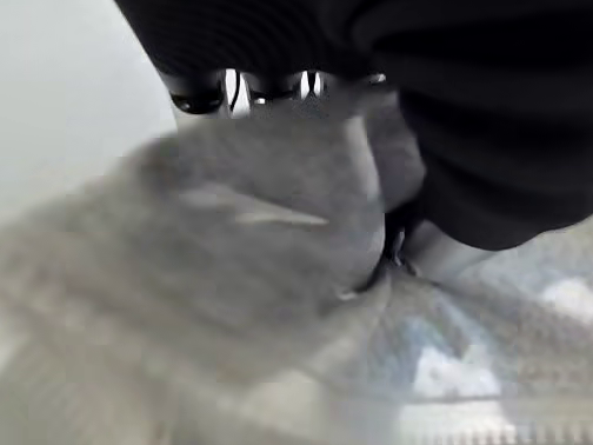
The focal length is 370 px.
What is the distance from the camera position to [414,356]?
0.132 m

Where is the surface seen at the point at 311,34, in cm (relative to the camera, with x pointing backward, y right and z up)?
(-7.3, 0.3, 3.6)

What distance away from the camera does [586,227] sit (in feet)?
0.452

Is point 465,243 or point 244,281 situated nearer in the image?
point 465,243

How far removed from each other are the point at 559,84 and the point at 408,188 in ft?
0.220

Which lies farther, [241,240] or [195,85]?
[241,240]

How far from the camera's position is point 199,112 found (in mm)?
114

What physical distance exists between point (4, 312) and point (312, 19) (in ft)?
0.573

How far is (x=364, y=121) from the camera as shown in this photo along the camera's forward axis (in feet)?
0.358

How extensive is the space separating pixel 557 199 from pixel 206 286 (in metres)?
0.118

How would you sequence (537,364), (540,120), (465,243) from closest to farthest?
1. (540,120)
2. (465,243)
3. (537,364)

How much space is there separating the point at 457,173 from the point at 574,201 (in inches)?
0.81

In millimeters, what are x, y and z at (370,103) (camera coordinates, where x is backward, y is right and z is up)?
(-108, 21, 35)

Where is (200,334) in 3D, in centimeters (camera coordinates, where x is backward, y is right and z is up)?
(-14.5, -3.8, -4.5)

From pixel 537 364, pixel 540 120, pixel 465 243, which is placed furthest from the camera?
pixel 537 364

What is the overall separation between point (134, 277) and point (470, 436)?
13.7cm

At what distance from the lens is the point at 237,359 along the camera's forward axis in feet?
0.467

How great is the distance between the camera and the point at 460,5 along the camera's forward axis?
0.048 meters

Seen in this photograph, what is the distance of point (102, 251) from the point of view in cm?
15.2

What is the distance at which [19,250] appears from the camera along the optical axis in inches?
6.19

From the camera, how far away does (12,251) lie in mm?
158

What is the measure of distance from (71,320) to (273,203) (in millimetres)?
96

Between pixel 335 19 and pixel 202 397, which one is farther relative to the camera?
pixel 202 397
